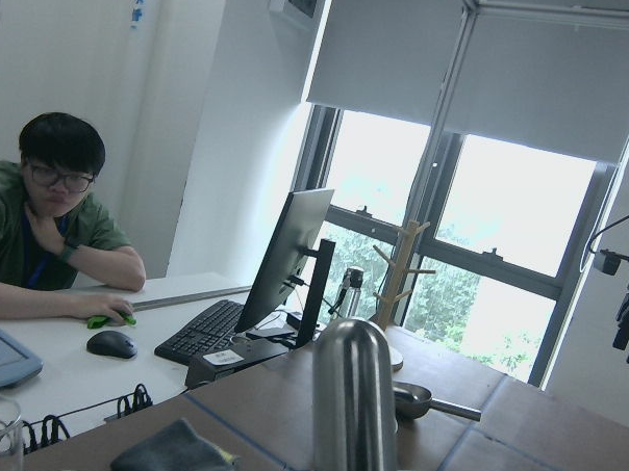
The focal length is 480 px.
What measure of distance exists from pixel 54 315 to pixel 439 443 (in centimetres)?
93.3

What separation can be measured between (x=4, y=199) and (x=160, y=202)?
1.165 metres

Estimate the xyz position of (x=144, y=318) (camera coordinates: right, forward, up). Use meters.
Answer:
(-0.460, 1.315, -0.226)

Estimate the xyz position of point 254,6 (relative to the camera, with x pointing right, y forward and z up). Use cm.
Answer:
(-29.2, 238.3, 112.1)

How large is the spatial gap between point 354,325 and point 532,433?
1.031 metres

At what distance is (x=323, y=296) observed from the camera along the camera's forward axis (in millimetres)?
1260

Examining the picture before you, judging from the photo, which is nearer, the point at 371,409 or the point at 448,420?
the point at 371,409

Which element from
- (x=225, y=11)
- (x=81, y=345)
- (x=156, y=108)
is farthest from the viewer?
(x=156, y=108)

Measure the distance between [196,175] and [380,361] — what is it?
92.23 inches

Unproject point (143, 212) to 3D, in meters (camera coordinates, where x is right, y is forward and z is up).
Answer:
(-0.870, 2.477, 0.116)

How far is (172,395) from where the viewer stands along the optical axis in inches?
39.17

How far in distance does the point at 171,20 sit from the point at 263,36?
458 mm

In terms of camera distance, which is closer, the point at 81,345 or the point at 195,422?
the point at 195,422

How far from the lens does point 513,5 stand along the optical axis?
131.1 centimetres

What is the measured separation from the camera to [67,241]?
4.544 ft

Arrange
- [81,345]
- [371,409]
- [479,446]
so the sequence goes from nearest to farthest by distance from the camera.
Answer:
[371,409], [479,446], [81,345]

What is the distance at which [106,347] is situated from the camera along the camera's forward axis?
1.088 m

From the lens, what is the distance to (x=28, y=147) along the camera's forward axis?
1261 millimetres

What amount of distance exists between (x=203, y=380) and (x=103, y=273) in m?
0.594

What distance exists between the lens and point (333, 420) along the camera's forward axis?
14.1 cm

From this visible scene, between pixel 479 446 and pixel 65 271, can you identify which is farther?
pixel 65 271

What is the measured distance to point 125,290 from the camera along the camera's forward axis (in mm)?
1460

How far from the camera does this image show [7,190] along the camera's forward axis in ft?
4.174
